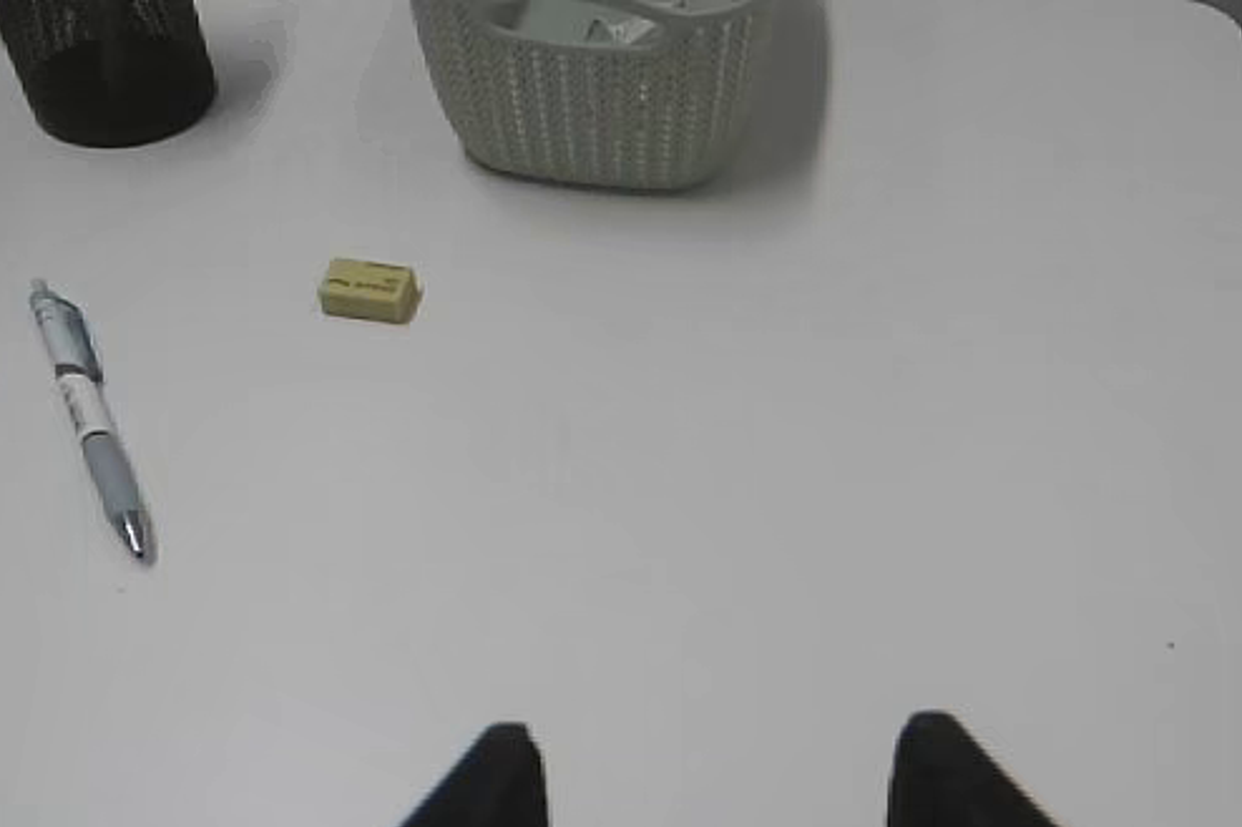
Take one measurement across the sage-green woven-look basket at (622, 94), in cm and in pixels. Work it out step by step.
Physical size ≈ 12.8 cm
Opposite edges: (438, 94), (752, 94)
Size in the image = 752 - 438 = 314 px
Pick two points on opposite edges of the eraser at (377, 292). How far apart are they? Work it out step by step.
Physical size ≈ 3.6 cm
Opposite edges: (320, 284), (417, 298)
Size in the image = √((417 - 320)² + (298 - 284)²) = 98 px
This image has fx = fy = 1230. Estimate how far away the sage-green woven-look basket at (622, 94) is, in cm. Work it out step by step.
Depth = focal length × physical size / size in the image = 1230 × 12.8 / 314 = 50.1 cm
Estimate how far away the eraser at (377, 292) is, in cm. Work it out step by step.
Depth = focal length × physical size / size in the image = 1230 × 3.6 / 98 = 45.2 cm
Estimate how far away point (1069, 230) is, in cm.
53.3
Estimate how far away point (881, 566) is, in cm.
41.4
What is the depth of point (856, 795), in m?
0.362
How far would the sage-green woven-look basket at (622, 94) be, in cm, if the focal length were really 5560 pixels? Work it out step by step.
Depth = focal length × physical size / size in the image = 5560 × 12.8 / 314 = 226.6 cm
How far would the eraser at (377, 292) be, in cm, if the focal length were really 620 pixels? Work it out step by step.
Depth = focal length × physical size / size in the image = 620 × 3.6 / 98 = 22.8 cm
